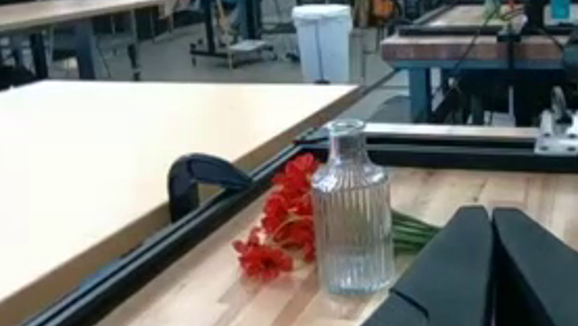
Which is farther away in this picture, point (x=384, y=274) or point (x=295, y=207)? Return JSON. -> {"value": "point (x=295, y=207)"}
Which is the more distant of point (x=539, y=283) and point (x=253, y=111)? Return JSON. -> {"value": "point (x=253, y=111)"}
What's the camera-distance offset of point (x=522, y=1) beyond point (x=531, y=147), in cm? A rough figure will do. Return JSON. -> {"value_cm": 106}
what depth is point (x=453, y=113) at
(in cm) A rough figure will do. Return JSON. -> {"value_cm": 206}
